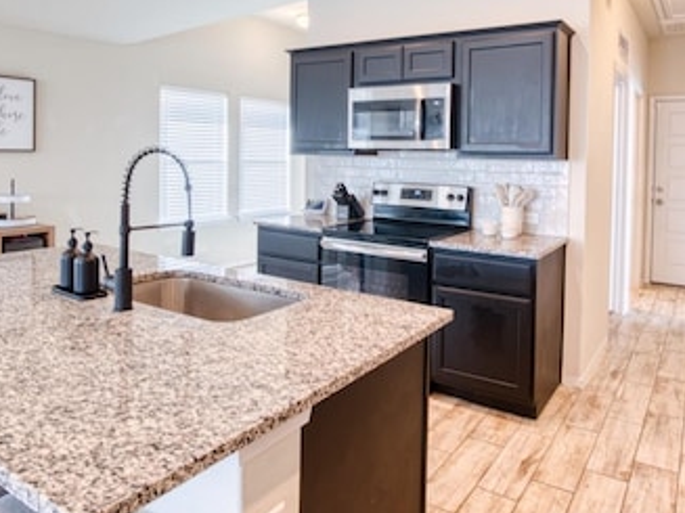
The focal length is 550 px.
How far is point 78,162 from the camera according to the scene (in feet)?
16.7

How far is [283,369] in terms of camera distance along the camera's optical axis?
4.04 feet

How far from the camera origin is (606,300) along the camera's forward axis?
3902 millimetres

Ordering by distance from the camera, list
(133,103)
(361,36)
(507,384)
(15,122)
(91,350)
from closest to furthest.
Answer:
(91,350) < (507,384) < (361,36) < (15,122) < (133,103)

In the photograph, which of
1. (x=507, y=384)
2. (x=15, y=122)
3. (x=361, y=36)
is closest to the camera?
(x=507, y=384)

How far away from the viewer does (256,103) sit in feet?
22.0

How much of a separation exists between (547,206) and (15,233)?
3.94 meters

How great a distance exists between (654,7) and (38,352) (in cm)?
514

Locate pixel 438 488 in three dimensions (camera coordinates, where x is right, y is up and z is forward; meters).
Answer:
(0.41, -0.95, 2.54)

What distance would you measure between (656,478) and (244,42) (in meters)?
5.78

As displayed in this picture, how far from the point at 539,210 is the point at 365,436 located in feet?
7.49

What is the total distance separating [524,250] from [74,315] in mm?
2135

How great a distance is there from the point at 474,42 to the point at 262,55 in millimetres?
4219

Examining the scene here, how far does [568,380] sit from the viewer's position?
3.48 meters

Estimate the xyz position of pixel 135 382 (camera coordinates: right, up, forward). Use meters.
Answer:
(-0.41, -0.24, 1.18)

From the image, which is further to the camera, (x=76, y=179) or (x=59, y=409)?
(x=76, y=179)

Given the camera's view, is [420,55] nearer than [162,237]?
Yes

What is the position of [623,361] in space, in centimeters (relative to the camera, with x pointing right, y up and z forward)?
(191, -67, 389)

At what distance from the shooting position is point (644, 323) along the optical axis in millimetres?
4724

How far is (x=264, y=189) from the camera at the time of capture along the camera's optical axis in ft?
23.2

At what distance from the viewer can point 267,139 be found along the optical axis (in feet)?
23.0

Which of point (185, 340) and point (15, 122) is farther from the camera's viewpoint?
point (15, 122)

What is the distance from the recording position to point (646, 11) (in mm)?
4550
